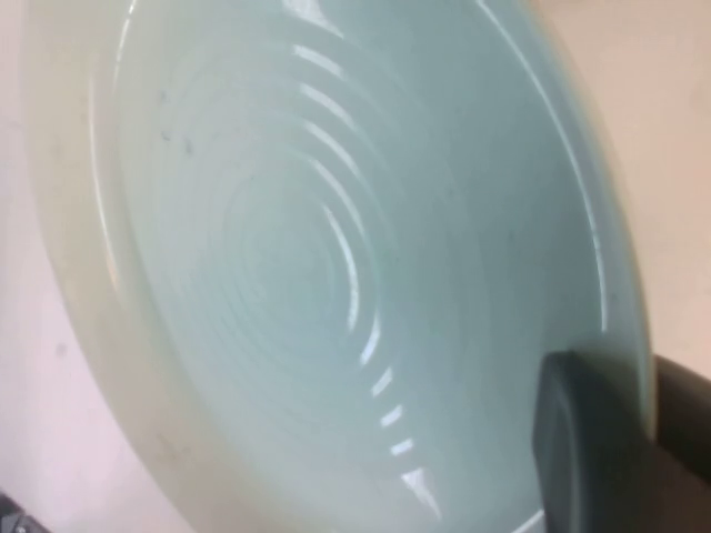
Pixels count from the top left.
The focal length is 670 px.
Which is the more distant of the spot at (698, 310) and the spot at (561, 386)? the spot at (698, 310)
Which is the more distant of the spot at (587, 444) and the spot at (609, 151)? the spot at (609, 151)
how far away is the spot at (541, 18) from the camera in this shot 23.8 cm
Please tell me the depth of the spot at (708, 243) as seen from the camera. 21.4 cm
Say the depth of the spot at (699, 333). 21.5 cm
